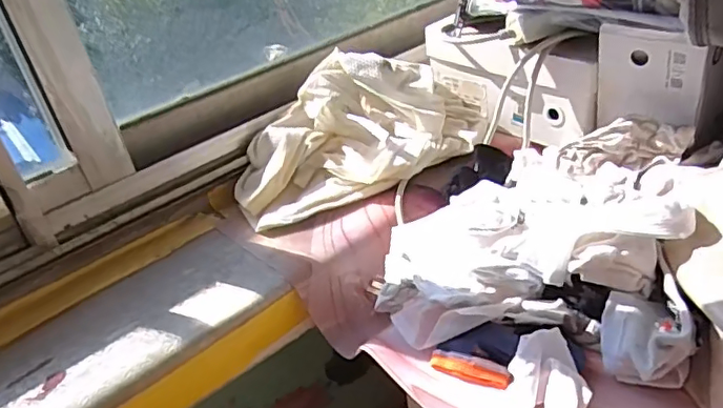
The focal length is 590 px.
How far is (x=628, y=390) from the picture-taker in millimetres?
465

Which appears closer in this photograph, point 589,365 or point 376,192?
point 589,365

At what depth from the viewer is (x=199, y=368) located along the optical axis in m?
0.550

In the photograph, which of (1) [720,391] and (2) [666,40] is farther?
(2) [666,40]

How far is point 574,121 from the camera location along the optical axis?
2.240ft

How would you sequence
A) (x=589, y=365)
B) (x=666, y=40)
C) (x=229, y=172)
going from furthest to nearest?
(x=229, y=172) > (x=666, y=40) > (x=589, y=365)

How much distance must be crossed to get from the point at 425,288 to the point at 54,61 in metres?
0.411

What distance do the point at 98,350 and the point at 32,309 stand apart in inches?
4.74

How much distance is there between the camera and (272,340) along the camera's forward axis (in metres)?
0.604

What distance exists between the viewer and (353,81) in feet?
2.463

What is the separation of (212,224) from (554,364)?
1.359 feet

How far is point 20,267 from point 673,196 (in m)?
0.621

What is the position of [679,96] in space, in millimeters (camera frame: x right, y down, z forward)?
(315, -107, 582)

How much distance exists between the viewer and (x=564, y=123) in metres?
0.692

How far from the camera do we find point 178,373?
53.7 centimetres

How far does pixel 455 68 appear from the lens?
81.4cm

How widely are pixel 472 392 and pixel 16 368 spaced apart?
1.375 feet

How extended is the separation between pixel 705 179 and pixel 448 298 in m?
0.229

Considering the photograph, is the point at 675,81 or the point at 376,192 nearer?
the point at 675,81

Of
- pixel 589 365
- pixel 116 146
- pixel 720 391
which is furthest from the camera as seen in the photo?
pixel 116 146

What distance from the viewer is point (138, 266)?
2.126ft

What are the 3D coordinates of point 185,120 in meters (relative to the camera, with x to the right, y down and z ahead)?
(-0.212, -0.101, 0.709)

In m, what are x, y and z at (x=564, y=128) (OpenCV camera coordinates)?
(0.239, -0.088, 0.692)
